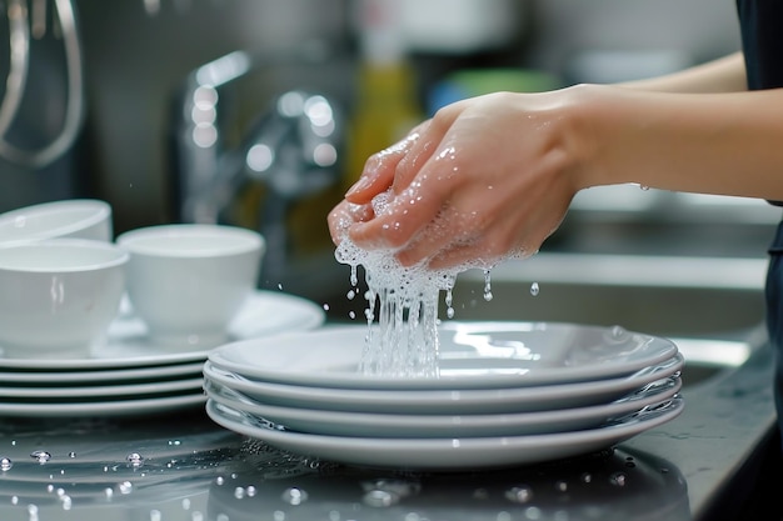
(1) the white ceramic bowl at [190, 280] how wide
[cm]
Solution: 8.7 centimeters
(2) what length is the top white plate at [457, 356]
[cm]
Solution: 25.1 centimeters
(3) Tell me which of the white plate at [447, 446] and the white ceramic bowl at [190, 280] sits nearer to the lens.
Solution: the white plate
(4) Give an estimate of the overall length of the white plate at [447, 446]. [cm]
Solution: 21.4 centimeters
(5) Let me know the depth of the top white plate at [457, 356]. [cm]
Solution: 101.5 centimeters
